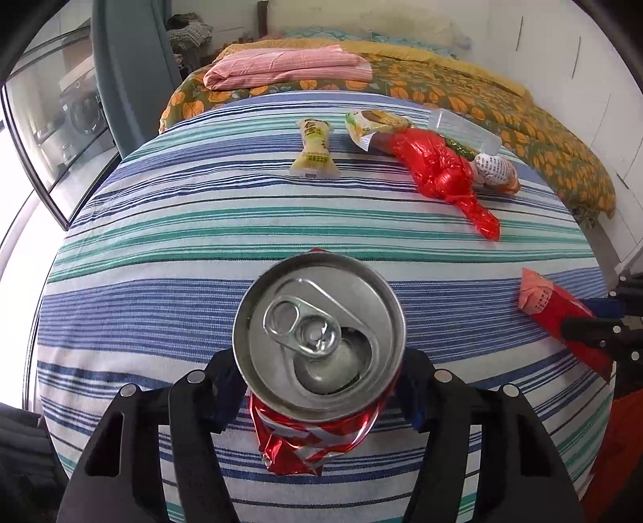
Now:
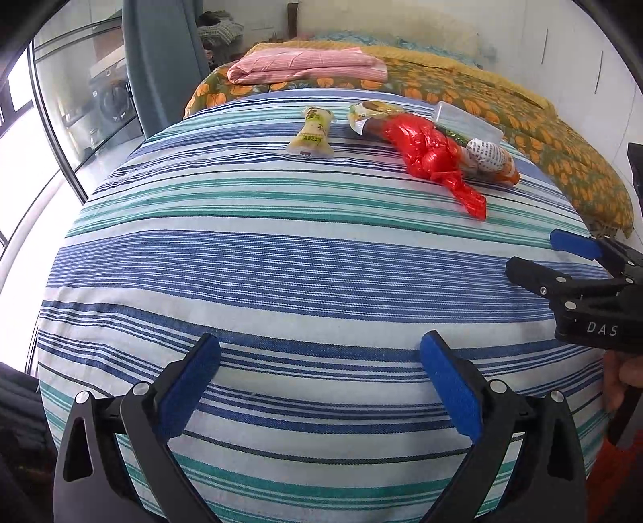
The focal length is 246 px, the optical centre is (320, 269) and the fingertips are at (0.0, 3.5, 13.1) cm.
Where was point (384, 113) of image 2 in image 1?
[388, 126]
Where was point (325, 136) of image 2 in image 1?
[329, 154]
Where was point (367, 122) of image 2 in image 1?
[373, 137]
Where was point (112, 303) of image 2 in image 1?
[123, 372]
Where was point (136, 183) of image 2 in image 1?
[119, 215]
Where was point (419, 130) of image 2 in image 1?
[433, 149]
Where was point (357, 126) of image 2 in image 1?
[363, 142]
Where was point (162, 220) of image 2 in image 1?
[159, 265]
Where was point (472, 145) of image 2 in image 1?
[480, 160]
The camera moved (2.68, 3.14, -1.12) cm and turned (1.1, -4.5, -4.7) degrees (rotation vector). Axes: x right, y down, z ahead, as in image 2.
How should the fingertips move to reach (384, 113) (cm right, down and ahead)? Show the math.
In image 1: (388, 126)
Lens distortion: noticeable, but triangulation still works here
Without the rotation = (388, 126) rotated by (-1.1, 4.5, 4.7) degrees = (420, 135)
Shift in x = 420 - 384 = 36 px
Pixels from centre = 420 - 320 = 100 px
Depth = (focal length * move right - pixels from centre * move ahead) / shift = (246 * 2.68 - 100 * (-1.12)) / 36 = (659.28 - (-112)) / 36 = 771.28 / 36 = 21.4 cm
Right of the camera ≈ 6.7 cm
Down from the camera ≈ -16.3 cm
From the fingertips = (right, down, depth) - fingertips = (6.7, -16.3, 21.4) - (0.0, 3.5, 13.1) = (6.7, -19.8, 8.3) cm
Between the fingers? no
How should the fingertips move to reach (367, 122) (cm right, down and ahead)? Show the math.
In image 1: (373, 137)
Lens distortion: noticeable, but triangulation still works here
Without the rotation = (373, 137) rotated by (-1.1, 4.5, 4.7) degrees = (404, 146)
Shift in x = 404 - 367 = 37 px
Pixels from centre = 404 - 320 = 84 px
Depth = (focal length * move right - pixels from centre * move ahead) / shift = (246 * 2.68 - 84 * (-1.12)) / 37 = (659.28 - (-94.08)) / 37 = 753.36 / 37 = 20.4 cm
Right of the camera ≈ 4.5 cm
Down from the camera ≈ -14.1 cm
From the fingertips = (right, down, depth) - fingertips = (4.5, -14.1, 20.4) - (0.0, 3.5, 13.1) = (4.5, -17.6, 7.3) cm
Between the fingers? no
